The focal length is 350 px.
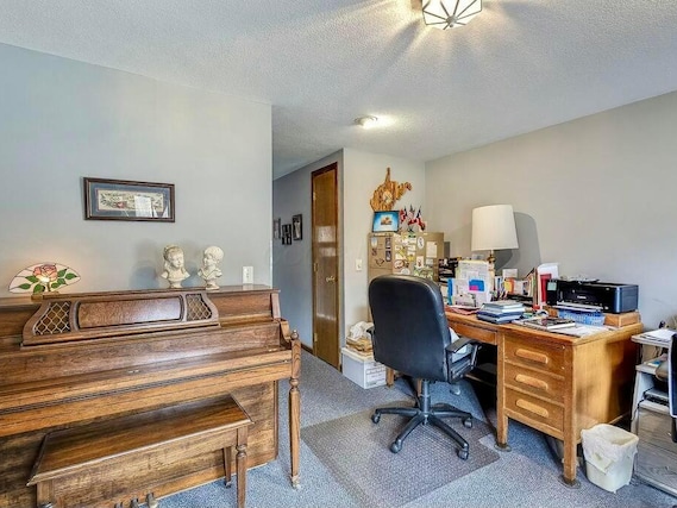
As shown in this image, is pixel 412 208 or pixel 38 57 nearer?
pixel 38 57

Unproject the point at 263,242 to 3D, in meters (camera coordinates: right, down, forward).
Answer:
(-0.50, -0.08, 2.34)

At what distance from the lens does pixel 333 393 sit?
303cm

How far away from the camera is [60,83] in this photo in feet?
5.87

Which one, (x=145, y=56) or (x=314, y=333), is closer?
(x=145, y=56)

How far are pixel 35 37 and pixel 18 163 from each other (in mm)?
585

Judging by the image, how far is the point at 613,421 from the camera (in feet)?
7.01

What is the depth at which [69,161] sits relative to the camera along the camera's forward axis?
1.82m

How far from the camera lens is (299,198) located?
4.35m

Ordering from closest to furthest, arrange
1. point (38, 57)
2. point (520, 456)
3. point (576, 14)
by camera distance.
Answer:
1. point (576, 14)
2. point (38, 57)
3. point (520, 456)

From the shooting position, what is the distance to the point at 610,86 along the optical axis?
207cm

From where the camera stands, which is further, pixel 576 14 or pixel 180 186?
pixel 180 186

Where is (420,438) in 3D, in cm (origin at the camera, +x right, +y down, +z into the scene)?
(53, 119, 228)

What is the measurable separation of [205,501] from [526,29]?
8.78 ft

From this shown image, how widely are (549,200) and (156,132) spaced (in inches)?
112

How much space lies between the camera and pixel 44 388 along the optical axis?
1.33 metres

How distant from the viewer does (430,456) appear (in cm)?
209

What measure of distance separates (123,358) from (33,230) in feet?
2.73

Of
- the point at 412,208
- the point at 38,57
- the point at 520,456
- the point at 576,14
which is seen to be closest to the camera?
the point at 576,14

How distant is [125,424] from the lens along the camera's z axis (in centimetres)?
157

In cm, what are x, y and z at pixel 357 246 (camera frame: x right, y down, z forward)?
(19, -7, 353)

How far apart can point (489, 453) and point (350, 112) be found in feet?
7.83

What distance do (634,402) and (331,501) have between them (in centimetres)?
175
